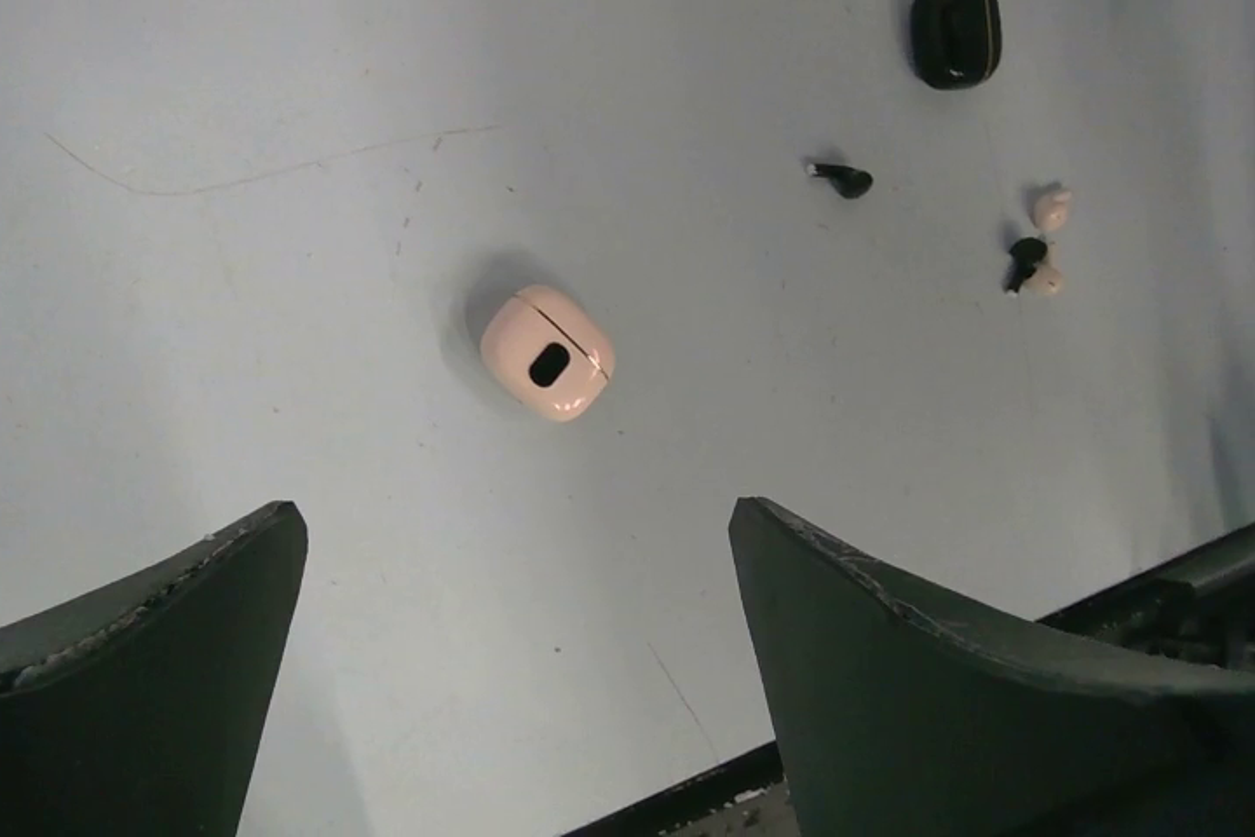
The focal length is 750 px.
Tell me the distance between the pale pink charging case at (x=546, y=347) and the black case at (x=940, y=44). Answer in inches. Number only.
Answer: 10.2
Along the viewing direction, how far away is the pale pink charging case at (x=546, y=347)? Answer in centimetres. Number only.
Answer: 29.8
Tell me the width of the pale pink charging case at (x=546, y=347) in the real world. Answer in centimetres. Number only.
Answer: 5.2
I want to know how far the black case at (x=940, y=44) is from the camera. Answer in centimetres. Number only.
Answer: 36.5
